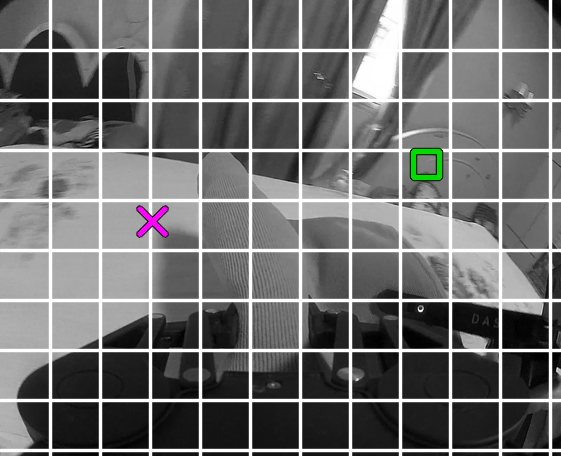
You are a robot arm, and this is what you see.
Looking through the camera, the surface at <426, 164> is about 151.9 centimetres away.
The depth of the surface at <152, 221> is 32.7 centimetres.
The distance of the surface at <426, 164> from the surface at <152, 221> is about 176.6 centimetres.
